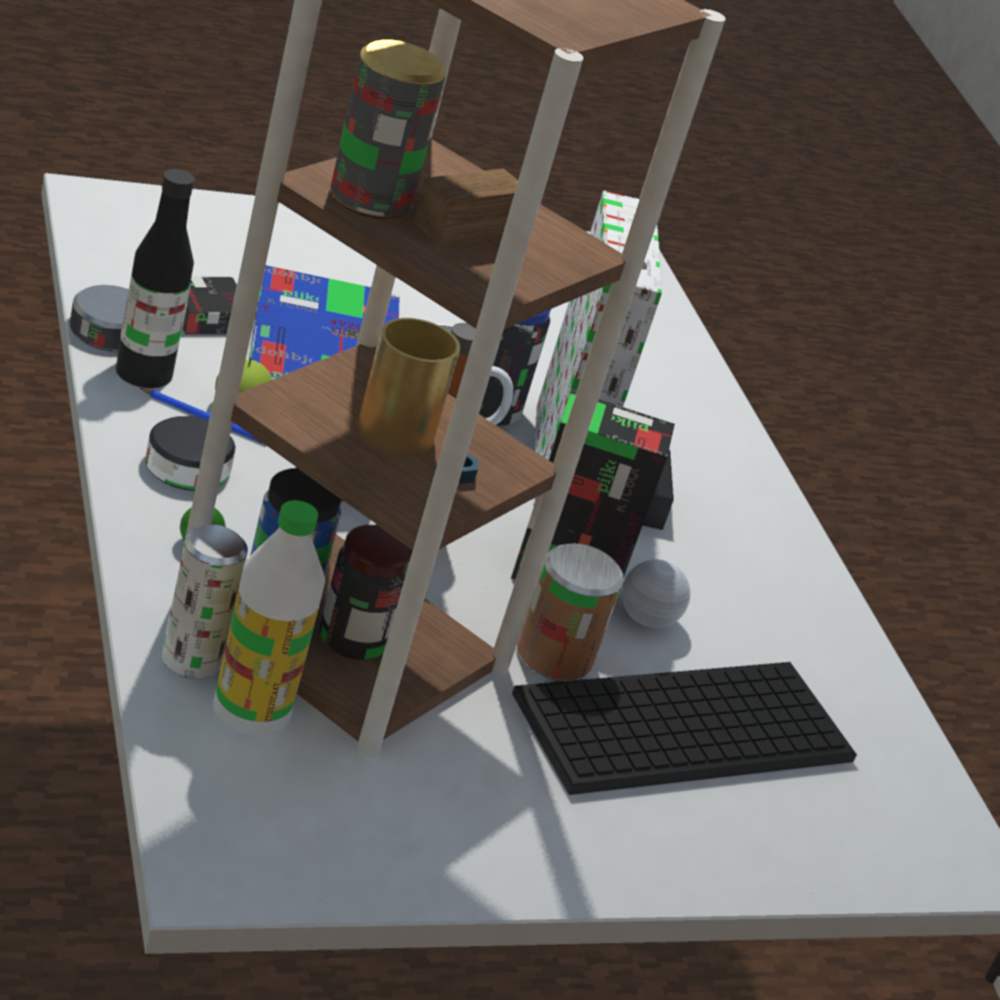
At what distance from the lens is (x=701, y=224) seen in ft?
16.09

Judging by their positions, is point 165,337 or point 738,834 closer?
point 738,834

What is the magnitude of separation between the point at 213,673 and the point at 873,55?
4915 mm

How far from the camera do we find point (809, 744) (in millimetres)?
1851

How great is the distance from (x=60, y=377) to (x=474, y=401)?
7.626ft

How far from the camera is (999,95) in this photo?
5880 millimetres

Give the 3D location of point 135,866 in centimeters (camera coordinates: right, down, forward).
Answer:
(-28.5, 28.7, 157.3)

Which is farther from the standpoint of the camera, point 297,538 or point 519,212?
point 297,538

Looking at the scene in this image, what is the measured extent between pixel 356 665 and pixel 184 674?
153mm

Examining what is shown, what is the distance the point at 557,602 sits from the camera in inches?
71.14

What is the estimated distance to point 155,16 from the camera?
16.695ft

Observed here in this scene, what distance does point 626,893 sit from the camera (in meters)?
1.66

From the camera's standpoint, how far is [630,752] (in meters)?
1.77

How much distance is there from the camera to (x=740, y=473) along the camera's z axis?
223.3 cm

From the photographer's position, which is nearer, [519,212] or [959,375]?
[519,212]

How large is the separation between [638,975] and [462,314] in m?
1.59

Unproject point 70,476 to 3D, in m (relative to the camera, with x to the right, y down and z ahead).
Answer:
(-0.738, -0.040, 3.453)
